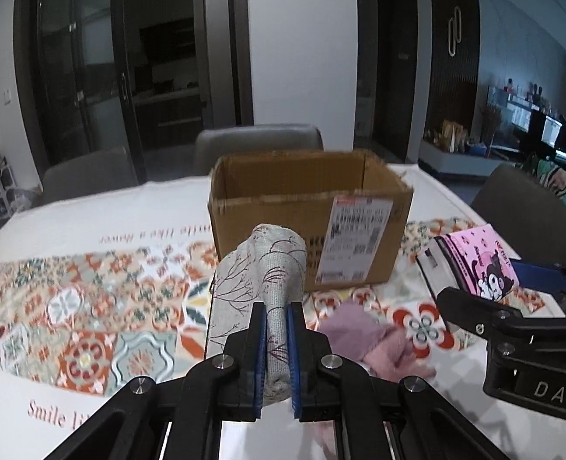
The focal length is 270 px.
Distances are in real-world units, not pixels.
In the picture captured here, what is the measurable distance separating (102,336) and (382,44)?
379.4 centimetres

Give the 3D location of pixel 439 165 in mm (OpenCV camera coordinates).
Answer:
(1423, -598, 2100)

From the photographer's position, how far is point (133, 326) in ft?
1.015

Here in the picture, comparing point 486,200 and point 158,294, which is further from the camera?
point 486,200

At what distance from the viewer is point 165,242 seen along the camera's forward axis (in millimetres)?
465

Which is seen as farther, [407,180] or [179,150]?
[179,150]

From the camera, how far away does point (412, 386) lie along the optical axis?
0.203 feet

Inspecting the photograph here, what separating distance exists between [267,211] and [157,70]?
3701 mm

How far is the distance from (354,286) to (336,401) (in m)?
0.315

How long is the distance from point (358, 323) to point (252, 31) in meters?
1.412

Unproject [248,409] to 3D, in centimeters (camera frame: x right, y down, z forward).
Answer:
(-0.9, 4.8, 6.1)

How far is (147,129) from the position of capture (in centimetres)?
296.2

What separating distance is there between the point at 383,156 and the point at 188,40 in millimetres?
2820

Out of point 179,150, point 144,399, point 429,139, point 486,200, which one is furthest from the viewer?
point 179,150

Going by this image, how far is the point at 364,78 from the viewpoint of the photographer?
3191mm

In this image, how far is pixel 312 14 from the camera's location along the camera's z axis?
42.23 inches

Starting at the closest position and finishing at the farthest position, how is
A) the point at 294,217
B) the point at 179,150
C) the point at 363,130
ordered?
the point at 294,217 < the point at 179,150 < the point at 363,130

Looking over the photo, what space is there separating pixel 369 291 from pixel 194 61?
3.583 m

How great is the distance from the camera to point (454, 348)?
27.0cm

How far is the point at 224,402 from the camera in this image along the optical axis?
0.062 m

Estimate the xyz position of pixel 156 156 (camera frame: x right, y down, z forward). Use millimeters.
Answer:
(-1566, -927, 3003)

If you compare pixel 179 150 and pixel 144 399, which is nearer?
pixel 144 399

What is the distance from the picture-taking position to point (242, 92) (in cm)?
129.8
